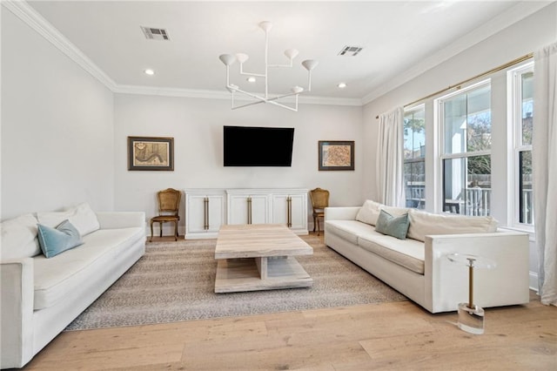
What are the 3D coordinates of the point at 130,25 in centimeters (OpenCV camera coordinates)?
(-163, -176, 297)

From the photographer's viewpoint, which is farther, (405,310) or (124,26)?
(124,26)

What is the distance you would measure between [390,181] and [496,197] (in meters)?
1.73

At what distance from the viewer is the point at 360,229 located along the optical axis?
12.2ft

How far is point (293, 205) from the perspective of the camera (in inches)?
209

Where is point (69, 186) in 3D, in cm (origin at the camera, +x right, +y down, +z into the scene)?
(-276, 2, 355)

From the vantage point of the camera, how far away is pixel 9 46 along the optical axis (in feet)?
8.36

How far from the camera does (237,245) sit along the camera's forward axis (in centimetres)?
274

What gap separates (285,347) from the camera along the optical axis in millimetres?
1782

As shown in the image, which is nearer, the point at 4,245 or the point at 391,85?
the point at 4,245

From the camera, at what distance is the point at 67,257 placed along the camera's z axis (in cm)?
231

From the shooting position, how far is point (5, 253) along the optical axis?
2100 millimetres

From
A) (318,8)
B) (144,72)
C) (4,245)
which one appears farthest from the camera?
(144,72)

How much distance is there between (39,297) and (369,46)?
407 cm

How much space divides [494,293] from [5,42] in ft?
16.1

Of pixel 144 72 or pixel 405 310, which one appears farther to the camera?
pixel 144 72

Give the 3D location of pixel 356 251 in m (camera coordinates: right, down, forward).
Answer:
(0.98, 0.83, 3.39)

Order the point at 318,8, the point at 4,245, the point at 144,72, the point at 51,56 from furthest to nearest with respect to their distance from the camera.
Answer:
the point at 144,72
the point at 51,56
the point at 318,8
the point at 4,245

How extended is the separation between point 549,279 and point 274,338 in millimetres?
2434

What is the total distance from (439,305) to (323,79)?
12.4 ft

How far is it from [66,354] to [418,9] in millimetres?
4072

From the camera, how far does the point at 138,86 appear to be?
498 cm

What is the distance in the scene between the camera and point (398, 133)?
4469mm
